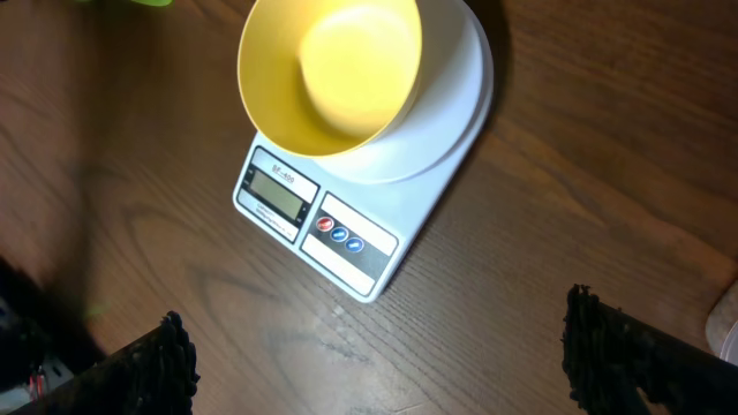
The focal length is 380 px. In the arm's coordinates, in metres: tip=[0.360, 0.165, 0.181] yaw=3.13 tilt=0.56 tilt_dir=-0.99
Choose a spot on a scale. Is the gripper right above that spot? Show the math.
Scale: at (341, 205)
Where the gripper would land: (453, 259)
Error right in the image ≈ -0.079 m
Error up in the image ≈ 0.040 m
Image right, in the arm's axes = (cos(yaw), sin(yaw)) = (cos(3.13), sin(3.13)) = (-1.000, 0.012)
Image up, in the arm's axes = (-sin(yaw), cos(yaw)) = (-0.012, -1.000)
Move = error right × image right + error up × image up = -0.079 × (-1.000, 0.012) + 0.040 × (-0.012, -1.000) = (0.079, -0.041) m
New position = tip + move = (0.360, 0.165) + (0.079, -0.041) = (0.439, 0.124) m
Length of the move = √(0.079² + (-0.041)²) = 0.089 m
Lined up (within 0.02 m)? 0.089 ≥ 0.02, so no
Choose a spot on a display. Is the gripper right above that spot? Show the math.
Display: at (265, 186)
Where the gripper would land: (453, 259)
Error right in the image ≈ -0.148 m
Error up in the image ≈ 0.056 m
Image right, in the arm's axes = (cos(yaw), sin(yaw)) = (cos(3.13), sin(3.13)) = (-1.000, 0.012)
Image up, in the arm's axes = (-sin(yaw), cos(yaw)) = (-0.012, -1.000)
Move = error right × image right + error up × image up = -0.148 × (-1.000, 0.012) + 0.056 × (-0.012, -1.000) = (0.147, -0.058) m
New position = tip + move = (0.360, 0.165) + (0.147, -0.058) = (0.507, 0.107) m
Length of the move = √(0.147² + (-0.058)²) = 0.158 m
Lined up (within 0.02 m)? 0.158 ≥ 0.02, so no
